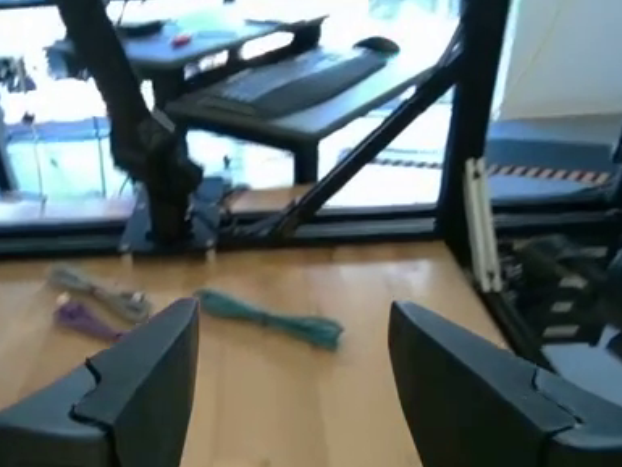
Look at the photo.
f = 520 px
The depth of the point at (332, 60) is 115.7 centimeters.
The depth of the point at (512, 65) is 328.8 centimeters.
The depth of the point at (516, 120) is 349.1 centimeters.
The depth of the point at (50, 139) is 277.3 centimeters.
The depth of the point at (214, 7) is 140.4 centimeters.
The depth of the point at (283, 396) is 47.3 centimeters.
